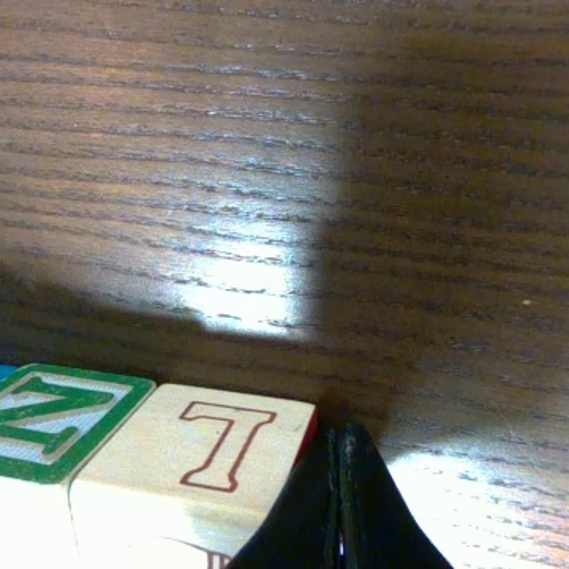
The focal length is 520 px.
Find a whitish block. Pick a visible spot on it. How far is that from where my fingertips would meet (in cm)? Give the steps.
Where the fingertips would meet: at (327, 470), depth ~ 9.5 cm
Whitish block: at (177, 489), depth ~ 7.3 cm
Forward = object depth - fingertip depth = 7.3 - 9.5 = -2.2 cm
Right of the fingertips ~ -2.1 cm
Down from the fingertips ~ -0.5 cm
Distance = sqrt(forward**2 + right**2 + down**2) = sqrt((-2.2)**2 + (-2.1)**2 + (-0.5)**2) = 3.1 cm
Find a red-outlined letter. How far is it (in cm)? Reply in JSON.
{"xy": [212, 476], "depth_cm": 7.6}
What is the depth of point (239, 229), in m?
0.09
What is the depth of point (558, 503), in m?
0.09
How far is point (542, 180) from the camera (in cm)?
7.4
